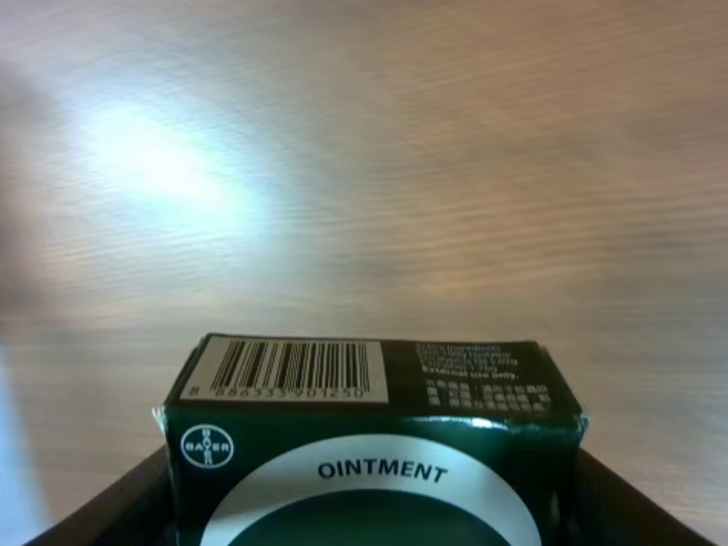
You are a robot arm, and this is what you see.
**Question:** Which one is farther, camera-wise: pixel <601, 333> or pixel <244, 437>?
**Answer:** I think pixel <601, 333>.

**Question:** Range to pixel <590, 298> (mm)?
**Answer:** Maybe 166 mm.

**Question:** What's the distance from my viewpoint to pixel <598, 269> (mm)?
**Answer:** It's 164 mm away.

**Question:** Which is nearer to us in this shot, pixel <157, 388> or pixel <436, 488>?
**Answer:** I'd say pixel <436, 488>.

